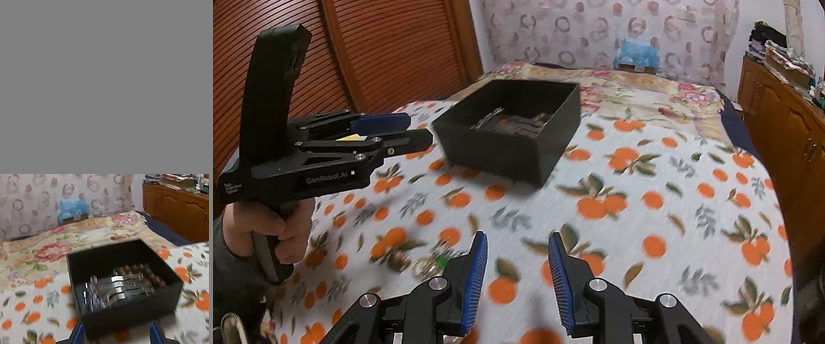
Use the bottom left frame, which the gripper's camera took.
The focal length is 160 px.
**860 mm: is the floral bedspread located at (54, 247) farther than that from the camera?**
Yes.

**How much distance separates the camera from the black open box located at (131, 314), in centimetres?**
Roughly 17.7 cm from the viewpoint.

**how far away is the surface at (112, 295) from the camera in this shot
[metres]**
Estimated at 0.222 m.

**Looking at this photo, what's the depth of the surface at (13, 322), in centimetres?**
Maybe 21.7 cm.

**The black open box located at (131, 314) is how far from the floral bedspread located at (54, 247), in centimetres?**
About 99.7 cm apart.

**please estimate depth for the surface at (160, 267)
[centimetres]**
Maybe 22.7 cm.

